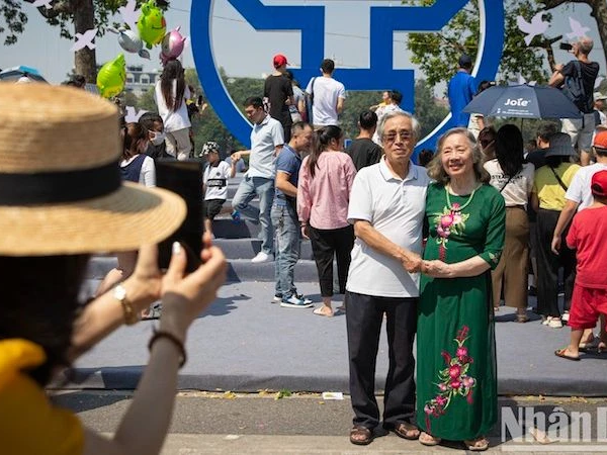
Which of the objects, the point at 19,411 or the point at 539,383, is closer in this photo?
the point at 19,411

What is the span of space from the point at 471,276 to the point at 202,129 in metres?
14.6

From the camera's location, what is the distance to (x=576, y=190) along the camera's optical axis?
710 centimetres

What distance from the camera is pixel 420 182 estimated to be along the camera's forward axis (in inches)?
204

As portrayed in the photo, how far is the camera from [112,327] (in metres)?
1.93

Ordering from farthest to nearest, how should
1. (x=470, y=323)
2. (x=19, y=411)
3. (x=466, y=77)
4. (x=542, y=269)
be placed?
1. (x=466, y=77)
2. (x=542, y=269)
3. (x=470, y=323)
4. (x=19, y=411)

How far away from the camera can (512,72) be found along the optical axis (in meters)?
25.3

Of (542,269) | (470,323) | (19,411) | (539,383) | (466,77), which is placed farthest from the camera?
(466,77)

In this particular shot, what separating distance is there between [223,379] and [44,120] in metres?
4.87

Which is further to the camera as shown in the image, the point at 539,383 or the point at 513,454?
the point at 539,383

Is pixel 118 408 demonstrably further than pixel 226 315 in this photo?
No

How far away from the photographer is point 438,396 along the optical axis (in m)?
5.04

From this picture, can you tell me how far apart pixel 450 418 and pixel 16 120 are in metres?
4.10

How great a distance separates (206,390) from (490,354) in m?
2.09

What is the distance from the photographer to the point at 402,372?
522 cm

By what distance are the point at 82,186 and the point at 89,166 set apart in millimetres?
37

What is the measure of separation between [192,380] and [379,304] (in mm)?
1699

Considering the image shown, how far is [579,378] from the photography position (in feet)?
20.1

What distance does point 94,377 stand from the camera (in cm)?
611

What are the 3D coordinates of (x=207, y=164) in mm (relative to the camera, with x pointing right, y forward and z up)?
(-1161, 10379, 768)

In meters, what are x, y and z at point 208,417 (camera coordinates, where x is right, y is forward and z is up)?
(-0.62, 5.56, -1.23)

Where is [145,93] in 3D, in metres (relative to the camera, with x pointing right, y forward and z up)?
(-6.28, 33.80, 5.32)

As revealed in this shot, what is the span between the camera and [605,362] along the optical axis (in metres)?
6.69
